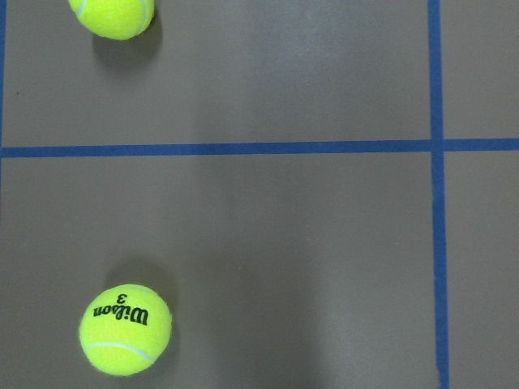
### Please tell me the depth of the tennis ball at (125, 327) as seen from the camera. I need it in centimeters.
25.9

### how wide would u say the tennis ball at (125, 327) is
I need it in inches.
2.6

